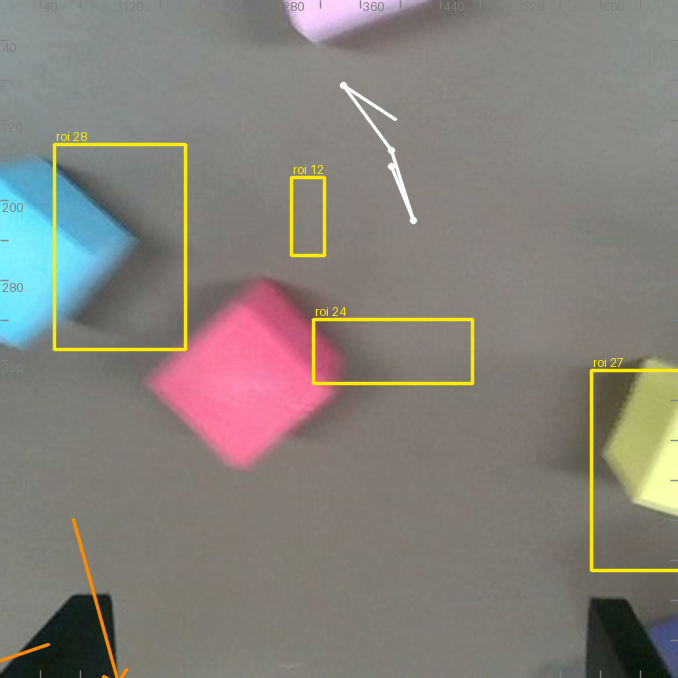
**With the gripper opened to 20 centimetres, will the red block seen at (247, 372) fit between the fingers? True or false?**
true

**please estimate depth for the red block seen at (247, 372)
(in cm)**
38.0 centimetres

